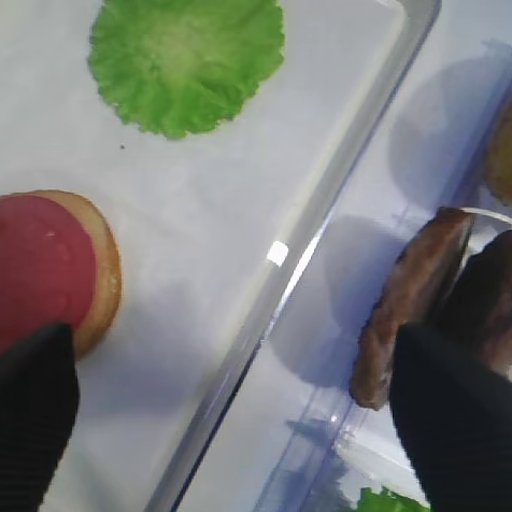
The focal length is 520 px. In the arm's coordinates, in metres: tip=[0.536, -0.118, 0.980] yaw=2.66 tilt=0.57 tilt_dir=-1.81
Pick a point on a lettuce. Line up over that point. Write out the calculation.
Lettuce: pixel (176, 65)
Where the gripper would land: (282, 357)
Error right in the picture: about -0.059 m
Error up in the picture: about 0.170 m
Picture right, in the arm's axes = (cos(yaw), sin(yaw)) = (cos(2.66), sin(2.66)) = (-0.886, 0.463)
Picture up, in the arm's axes = (-sin(yaw), cos(yaw)) = (-0.463, -0.886)
Move = error right * picture right + error up * picture up = -0.059 * (-0.886, 0.463) + 0.170 * (-0.463, -0.886) = (-0.026, -0.178) m
New position = tip + move = (0.536, -0.118) + (-0.026, -0.178) = (0.510, -0.296) m
Length of the move = sqrt((-0.026)^2 + (-0.178)^2) = 0.180 m
Lined up already (within 0.02 m)? 0.180 >= 0.02, so no
